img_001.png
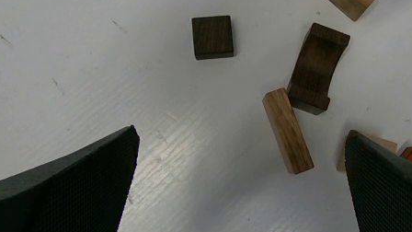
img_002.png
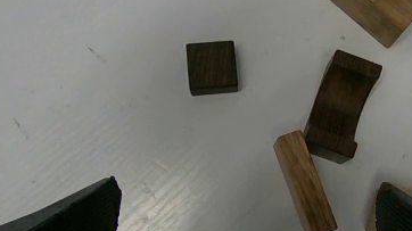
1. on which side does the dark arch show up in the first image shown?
Right.
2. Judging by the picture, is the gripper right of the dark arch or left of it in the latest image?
Left.
